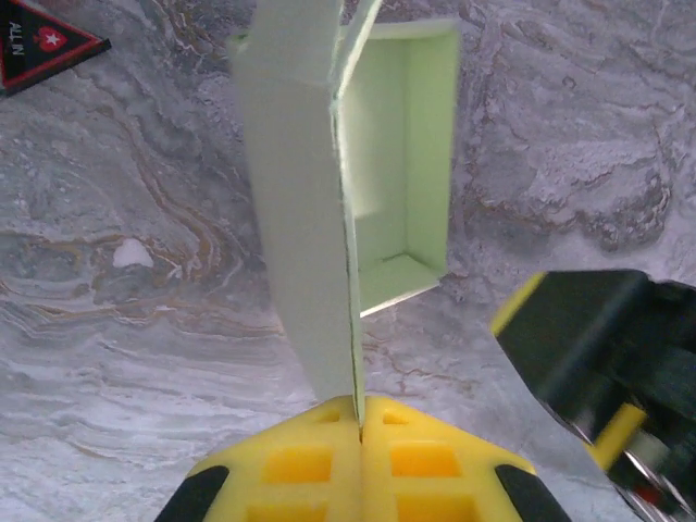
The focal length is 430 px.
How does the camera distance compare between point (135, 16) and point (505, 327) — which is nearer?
point (505, 327)

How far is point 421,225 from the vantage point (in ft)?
0.943

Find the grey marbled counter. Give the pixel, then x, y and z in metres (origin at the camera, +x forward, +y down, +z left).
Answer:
[131,359], at (0.247, 0.057, 0.130)

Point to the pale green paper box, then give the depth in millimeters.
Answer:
[405, 152], 280 millimeters

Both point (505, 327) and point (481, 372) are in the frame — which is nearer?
point (505, 327)

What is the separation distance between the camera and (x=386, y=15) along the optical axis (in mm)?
328

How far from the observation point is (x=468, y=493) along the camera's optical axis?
0.057m

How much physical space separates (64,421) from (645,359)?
279mm

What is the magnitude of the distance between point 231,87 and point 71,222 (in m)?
0.131

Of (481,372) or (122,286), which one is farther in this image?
(481,372)

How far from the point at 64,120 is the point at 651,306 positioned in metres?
0.314

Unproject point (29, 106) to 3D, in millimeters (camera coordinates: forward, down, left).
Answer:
(249, -92, 191)

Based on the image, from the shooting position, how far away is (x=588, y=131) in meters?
0.372

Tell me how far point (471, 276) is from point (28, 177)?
11.50 inches

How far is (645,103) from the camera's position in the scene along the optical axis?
1.301 ft

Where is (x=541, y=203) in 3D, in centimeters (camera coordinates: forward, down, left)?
(34.6, -4.7, -15.3)

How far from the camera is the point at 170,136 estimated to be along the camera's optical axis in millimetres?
270

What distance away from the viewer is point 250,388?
0.867 feet

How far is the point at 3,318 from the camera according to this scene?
9.13 inches
